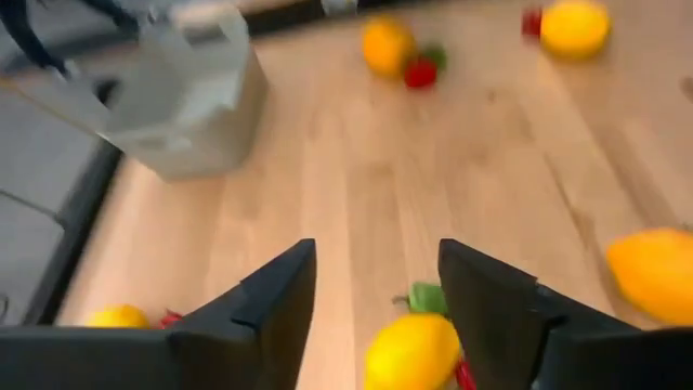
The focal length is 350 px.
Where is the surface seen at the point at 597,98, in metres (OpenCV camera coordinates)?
(0.248, -0.101, 0.347)

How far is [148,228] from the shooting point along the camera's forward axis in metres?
0.39

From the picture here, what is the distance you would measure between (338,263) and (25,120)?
3.06 meters

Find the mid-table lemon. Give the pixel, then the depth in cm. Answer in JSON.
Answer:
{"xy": [412, 352], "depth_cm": 21.8}

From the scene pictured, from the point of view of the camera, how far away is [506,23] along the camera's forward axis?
441 mm

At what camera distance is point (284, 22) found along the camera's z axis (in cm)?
53.8

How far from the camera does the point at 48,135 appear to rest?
7.176 feet

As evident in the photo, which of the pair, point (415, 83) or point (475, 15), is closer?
point (415, 83)

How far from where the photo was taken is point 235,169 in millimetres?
408

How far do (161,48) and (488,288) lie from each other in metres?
0.53

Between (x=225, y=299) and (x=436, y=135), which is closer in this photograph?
(x=225, y=299)

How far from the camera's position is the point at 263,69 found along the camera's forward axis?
0.51m

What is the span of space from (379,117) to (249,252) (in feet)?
0.67

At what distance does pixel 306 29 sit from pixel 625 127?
436 millimetres

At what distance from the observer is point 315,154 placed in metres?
0.39

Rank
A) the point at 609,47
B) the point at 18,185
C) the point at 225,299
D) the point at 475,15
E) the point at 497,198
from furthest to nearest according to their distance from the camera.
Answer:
the point at 18,185 > the point at 475,15 > the point at 609,47 > the point at 497,198 > the point at 225,299

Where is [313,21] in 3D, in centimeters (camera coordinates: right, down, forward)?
(-5.5, -27.2, 53.5)

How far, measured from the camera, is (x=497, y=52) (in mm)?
416
